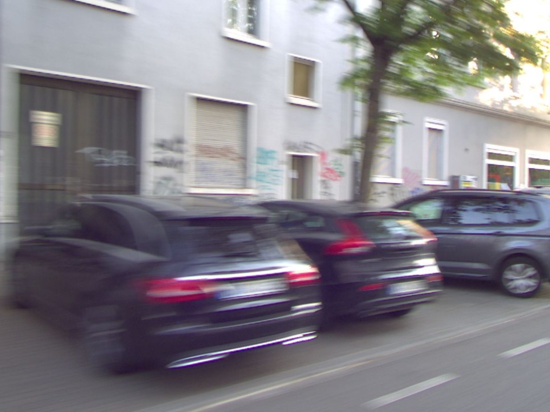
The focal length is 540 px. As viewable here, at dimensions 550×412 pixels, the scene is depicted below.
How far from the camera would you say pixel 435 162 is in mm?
18000

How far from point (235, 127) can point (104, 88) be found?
10.6 ft

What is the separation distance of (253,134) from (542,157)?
16.8m

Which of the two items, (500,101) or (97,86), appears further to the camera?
(500,101)

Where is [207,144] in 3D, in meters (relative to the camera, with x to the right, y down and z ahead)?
(-1.52, -1.35, 12.15)

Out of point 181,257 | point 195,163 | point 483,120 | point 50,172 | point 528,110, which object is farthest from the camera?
point 528,110

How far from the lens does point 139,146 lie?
11.1 metres

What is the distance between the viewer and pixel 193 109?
1190 cm

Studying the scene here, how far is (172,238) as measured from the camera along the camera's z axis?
4.15 meters

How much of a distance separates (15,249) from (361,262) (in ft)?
13.5

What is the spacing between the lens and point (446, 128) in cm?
1818

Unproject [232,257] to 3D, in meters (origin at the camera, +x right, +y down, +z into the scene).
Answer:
(-0.33, 0.38, 4.18)

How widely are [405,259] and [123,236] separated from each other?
3.07 m

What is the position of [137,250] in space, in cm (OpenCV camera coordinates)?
(-111, 35, 435)

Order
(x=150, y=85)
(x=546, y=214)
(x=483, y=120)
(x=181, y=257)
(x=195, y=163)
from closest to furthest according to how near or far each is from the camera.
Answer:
(x=181, y=257)
(x=546, y=214)
(x=150, y=85)
(x=195, y=163)
(x=483, y=120)

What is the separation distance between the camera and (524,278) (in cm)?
848

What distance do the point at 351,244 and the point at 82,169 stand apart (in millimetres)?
6469

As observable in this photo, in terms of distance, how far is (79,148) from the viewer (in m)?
10.3

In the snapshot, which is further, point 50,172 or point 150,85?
point 150,85

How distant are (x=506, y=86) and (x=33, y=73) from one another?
17.5m

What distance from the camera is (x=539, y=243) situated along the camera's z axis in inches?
328

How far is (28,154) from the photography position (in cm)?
967

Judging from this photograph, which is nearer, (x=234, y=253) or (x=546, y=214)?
(x=234, y=253)
